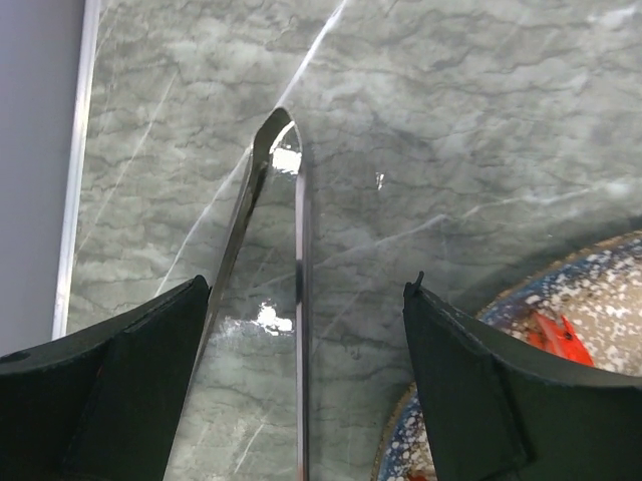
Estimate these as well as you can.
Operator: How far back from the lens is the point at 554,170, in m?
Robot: 0.162m
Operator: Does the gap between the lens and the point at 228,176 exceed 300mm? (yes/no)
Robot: no
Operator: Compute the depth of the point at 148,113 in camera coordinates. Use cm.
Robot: 16.6cm
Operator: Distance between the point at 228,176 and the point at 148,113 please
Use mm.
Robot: 43mm
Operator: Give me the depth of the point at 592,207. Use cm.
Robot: 16.3cm
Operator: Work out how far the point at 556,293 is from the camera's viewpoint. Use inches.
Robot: 6.1in
